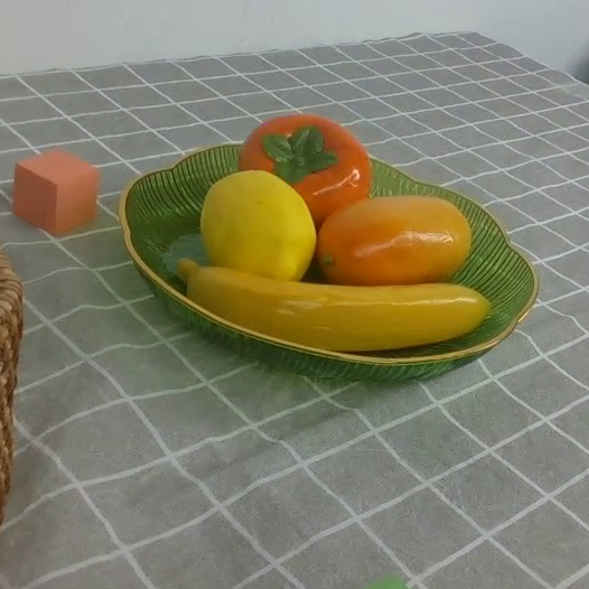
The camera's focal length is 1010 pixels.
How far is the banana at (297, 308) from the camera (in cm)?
58.0
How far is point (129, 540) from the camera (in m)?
0.433
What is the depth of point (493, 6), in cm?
122.1
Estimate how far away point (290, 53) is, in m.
1.026
